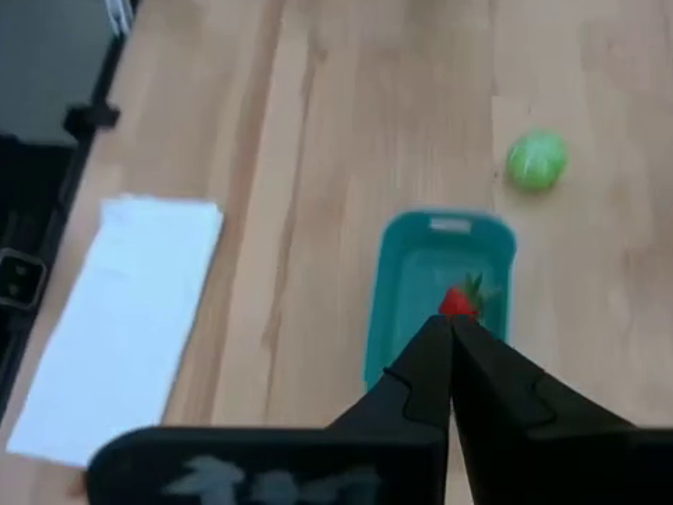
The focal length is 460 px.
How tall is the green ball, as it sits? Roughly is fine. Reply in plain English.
The green ball rises 4 cm from the table.
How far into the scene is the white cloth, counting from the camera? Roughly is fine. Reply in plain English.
The white cloth is at a depth of 39 cm.
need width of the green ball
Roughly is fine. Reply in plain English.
The real-world width of the green ball is close to 5 cm.
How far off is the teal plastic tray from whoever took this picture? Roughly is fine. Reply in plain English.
The scene depth at the teal plastic tray is 40 cm.
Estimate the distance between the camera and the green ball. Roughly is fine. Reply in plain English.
Relative to the camera, the green ball sits at a depth of 39 cm.
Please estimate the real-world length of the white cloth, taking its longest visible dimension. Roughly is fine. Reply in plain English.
Lengthwise, the white cloth comes in at around 23 cm.
